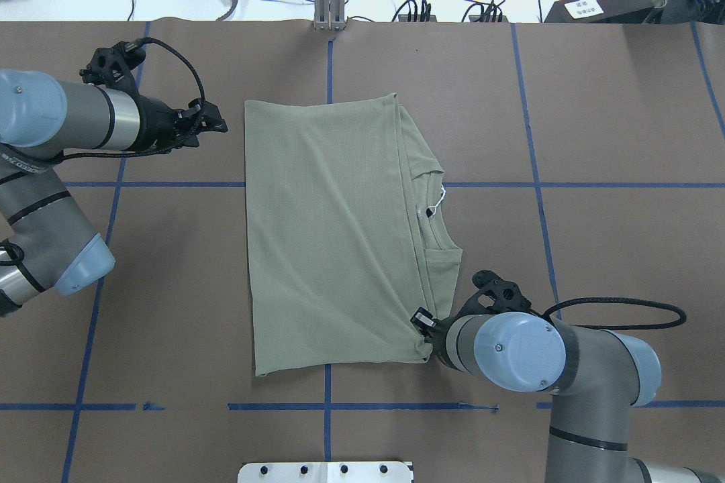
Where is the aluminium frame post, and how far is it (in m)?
(328, 15), 0.990 m
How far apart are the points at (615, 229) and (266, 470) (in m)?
0.74
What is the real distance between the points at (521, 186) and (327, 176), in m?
0.37
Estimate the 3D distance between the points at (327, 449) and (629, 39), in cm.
105.1
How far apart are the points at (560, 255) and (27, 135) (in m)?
0.82
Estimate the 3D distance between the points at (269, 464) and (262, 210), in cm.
42.5
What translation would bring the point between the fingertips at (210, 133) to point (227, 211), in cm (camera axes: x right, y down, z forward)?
0.1, 12.1, 11.5
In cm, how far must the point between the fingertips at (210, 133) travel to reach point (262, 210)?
16.8
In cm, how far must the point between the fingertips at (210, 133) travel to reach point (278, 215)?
18.9
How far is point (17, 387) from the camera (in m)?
0.76
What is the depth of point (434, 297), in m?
0.82
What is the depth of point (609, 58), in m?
1.02
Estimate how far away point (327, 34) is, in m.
1.02
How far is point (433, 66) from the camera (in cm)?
99.9
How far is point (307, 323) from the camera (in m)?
0.77
